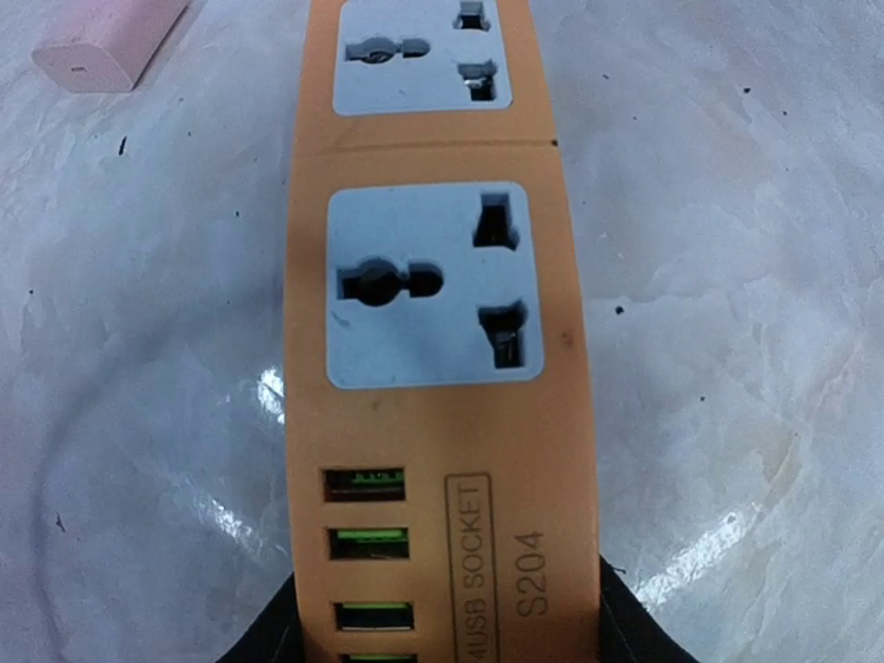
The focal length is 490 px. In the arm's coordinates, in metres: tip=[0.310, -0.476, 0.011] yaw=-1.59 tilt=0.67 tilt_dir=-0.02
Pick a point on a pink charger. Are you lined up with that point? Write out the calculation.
Pink charger: at (100, 44)
Spot straight below the gripper: (449, 573)
Error right in the image ≈ -0.098 m
Error up in the image ≈ 0.133 m
Image right, in the arm's axes = (cos(yaw), sin(yaw)) = (cos(-1.59), sin(-1.59)) = (-0.019, -1.000)
Image up, in the arm's axes = (-sin(yaw), cos(yaw)) = (1.000, -0.019)
Move = error right · image right + error up · image up = -0.098 · (-0.019, -1.000) + 0.133 · (1.000, -0.019) = (0.135, 0.095) m
New position = tip + move = (0.310, -0.476) + (0.135, 0.095) = (0.445, -0.381) m
Distance to move = √(0.135² + 0.095²) = 0.165 m
Lined up (within 0.02 m)? 0.165 ≥ 0.02, so no
